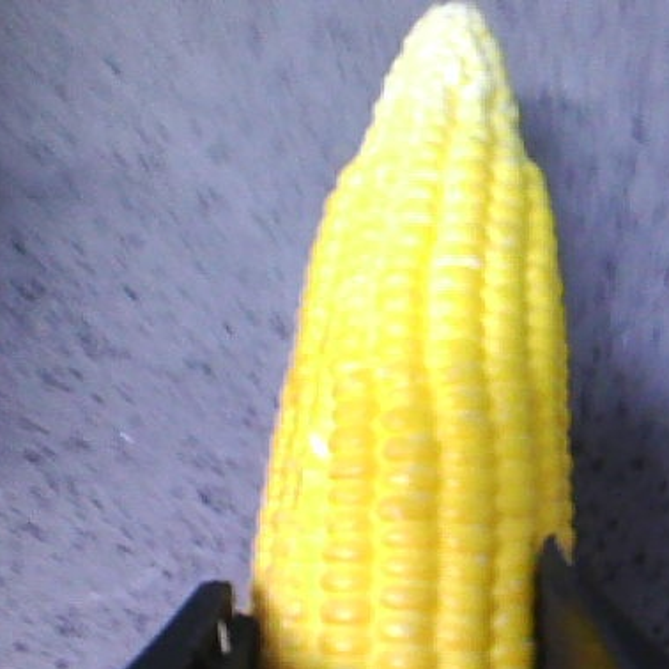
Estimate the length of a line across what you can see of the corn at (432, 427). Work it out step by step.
Real size: about 4.1 cm
Edge pixels: (276, 425), (568, 429)
Apparent size = sqrt((568 - 276)^2 + (429 - 425)^2) = 292 px
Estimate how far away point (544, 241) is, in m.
0.13
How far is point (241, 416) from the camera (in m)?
0.19
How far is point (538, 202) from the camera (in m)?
0.14
